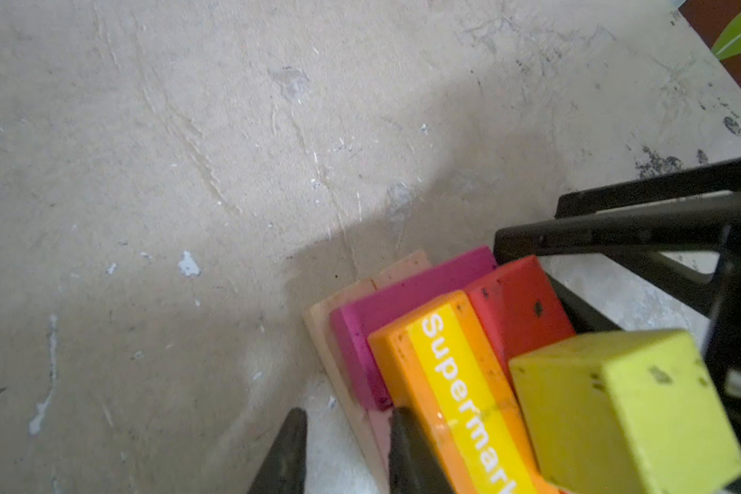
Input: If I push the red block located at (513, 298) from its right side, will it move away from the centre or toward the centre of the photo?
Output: Toward the centre
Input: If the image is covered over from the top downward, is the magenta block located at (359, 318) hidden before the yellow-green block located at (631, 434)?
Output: Yes
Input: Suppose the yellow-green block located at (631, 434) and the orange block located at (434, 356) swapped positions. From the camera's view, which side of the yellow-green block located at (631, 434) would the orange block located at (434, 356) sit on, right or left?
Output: Right
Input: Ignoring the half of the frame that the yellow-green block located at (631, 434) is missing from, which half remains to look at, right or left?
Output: Right
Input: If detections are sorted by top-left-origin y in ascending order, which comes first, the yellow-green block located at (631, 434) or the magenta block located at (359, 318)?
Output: The magenta block
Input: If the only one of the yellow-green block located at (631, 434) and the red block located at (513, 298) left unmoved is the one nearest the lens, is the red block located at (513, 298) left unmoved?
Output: No
